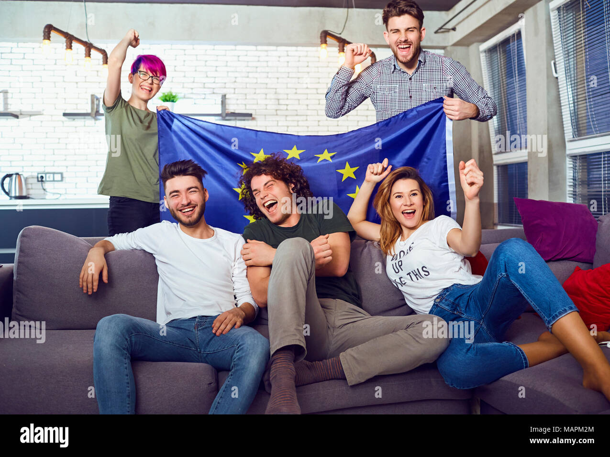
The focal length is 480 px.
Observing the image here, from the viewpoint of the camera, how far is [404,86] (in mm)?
2570

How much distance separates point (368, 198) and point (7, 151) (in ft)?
15.3

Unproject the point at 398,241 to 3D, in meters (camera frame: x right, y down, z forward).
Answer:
(0.39, 0.05, 1.96)

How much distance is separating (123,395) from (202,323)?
1.15 ft

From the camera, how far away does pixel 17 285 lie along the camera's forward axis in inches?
75.8

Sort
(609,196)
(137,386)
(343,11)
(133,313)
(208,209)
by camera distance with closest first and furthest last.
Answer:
(137,386) < (133,313) < (208,209) < (609,196) < (343,11)

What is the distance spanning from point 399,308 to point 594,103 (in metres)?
2.34

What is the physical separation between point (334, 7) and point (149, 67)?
3042mm

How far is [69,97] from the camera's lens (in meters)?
5.29

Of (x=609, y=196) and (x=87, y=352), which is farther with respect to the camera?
(x=609, y=196)

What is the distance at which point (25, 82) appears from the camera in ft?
17.0

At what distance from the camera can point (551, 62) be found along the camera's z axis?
3.55 metres

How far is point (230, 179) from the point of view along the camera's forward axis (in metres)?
2.43

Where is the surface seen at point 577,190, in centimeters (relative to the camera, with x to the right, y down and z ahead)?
(200, -27, 347)

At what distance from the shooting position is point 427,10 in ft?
16.4

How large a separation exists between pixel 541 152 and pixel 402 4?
6.15 feet

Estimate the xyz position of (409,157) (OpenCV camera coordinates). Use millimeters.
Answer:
(540, -368, 2460)

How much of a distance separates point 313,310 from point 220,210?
3.24 ft

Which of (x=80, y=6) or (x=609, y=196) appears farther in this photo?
(x=80, y=6)

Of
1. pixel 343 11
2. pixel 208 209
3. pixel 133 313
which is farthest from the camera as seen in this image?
pixel 343 11

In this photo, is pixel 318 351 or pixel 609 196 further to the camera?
pixel 609 196

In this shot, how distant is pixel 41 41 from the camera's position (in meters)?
4.73

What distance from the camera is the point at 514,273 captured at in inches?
59.4
